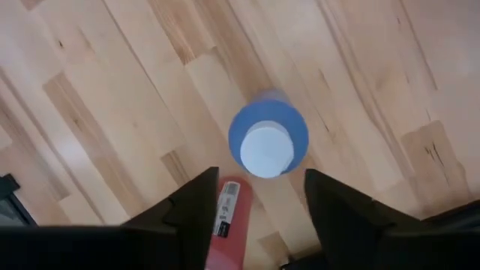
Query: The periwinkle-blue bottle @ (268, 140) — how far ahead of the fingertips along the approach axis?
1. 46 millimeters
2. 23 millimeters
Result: 2
